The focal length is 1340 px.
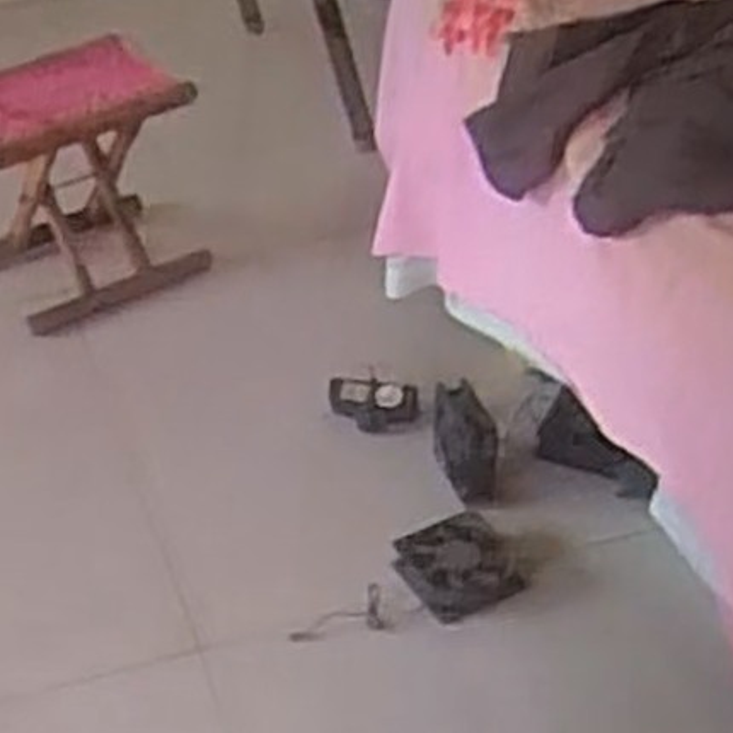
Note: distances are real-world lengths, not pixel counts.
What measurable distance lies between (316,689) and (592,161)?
0.594 meters

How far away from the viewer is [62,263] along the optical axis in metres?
1.988

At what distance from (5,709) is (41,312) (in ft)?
2.322

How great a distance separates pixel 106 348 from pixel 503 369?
57.2cm

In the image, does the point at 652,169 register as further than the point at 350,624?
No

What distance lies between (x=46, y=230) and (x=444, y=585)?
914mm

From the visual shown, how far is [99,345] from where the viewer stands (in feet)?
6.158

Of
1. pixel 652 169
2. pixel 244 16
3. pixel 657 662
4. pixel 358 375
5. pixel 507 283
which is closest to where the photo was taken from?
pixel 652 169

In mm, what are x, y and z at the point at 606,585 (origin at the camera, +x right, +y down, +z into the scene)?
(261, 239, 1457)

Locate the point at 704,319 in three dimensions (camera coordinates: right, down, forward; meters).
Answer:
(0.295, -0.039, 1.204)

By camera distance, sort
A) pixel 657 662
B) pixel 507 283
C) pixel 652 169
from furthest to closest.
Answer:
pixel 507 283
pixel 657 662
pixel 652 169

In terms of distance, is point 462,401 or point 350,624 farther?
point 462,401

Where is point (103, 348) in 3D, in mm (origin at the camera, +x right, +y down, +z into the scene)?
(-369, -25, 1875)

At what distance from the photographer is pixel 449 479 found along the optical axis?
1608mm

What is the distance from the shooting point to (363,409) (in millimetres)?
1723

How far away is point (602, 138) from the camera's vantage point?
4.179ft

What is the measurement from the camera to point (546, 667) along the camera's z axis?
1.381 metres

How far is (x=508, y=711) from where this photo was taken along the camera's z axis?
4.401ft

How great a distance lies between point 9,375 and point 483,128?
2.697 ft

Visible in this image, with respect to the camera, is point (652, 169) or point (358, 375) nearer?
point (652, 169)

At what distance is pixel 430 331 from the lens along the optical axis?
1.682 m

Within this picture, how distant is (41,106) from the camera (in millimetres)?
1857

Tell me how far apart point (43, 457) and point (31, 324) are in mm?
251
